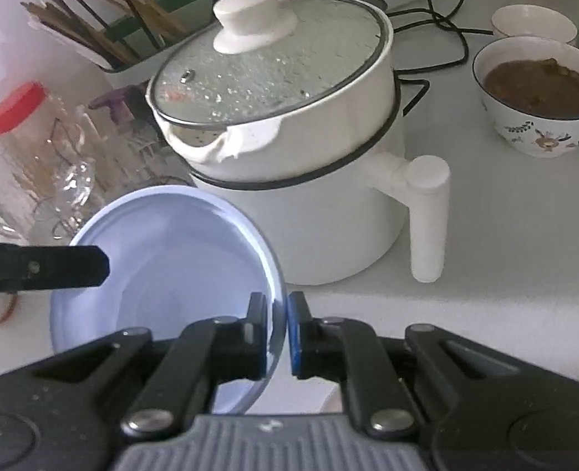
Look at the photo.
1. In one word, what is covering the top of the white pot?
Lid
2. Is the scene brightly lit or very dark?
Fairly bright, with soft light
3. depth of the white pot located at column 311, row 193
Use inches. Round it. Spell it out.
Ten inches
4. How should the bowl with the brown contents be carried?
Keep it level to avoid spilling
